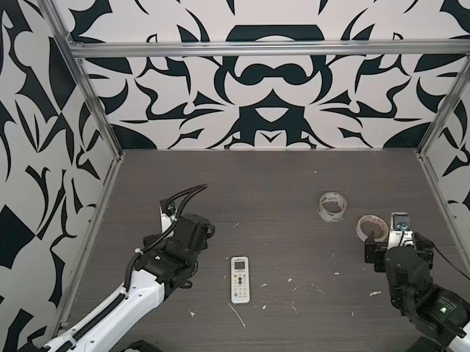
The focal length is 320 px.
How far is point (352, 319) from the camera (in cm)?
84.8
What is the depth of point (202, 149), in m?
1.26
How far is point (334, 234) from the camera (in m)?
1.01
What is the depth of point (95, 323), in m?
0.46
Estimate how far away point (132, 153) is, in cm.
124.6
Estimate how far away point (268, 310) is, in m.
0.86
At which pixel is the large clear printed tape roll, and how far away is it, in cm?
(327, 216), 100.8 cm
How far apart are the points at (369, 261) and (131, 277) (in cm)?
51.4
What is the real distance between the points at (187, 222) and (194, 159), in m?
0.64
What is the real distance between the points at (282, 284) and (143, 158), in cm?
70.2
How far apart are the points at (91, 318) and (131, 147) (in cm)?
88.8
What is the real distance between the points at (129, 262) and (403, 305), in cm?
51.1
